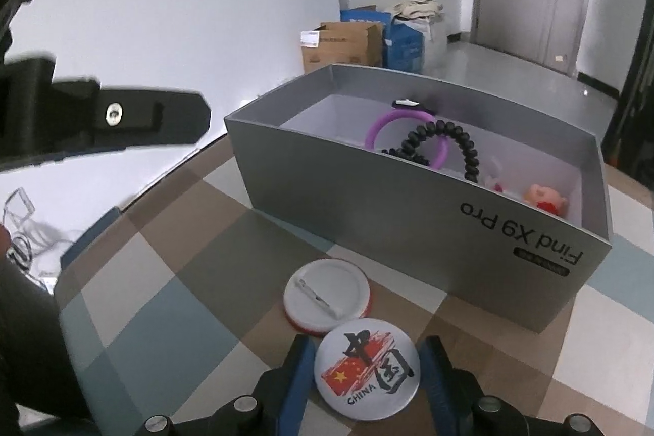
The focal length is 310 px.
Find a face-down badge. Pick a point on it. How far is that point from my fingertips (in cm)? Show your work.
Where the fingertips would meet: pixel (372, 349), depth ≈ 12.9 cm
Face-down badge: pixel (323, 294), depth ≈ 14.1 cm
Forward = object depth − fingertip depth = 14.1 − 12.9 = 1.2 cm
Right of the fingertips ≈ -2.2 cm
Down from the fingertips ≈ -2.2 cm
Total distance = √(forward² + right² + down²) = √(1.2² + (-2.2)² + (-2.2)²) = 3.3 cm
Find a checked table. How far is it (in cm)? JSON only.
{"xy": [159, 317], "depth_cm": 13.5}
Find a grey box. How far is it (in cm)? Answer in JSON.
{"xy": [411, 215], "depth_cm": 11.9}
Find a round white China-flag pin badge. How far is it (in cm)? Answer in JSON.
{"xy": [367, 373], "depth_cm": 11.2}
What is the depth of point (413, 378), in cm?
11.2
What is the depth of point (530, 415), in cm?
10.5
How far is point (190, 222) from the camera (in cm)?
17.7
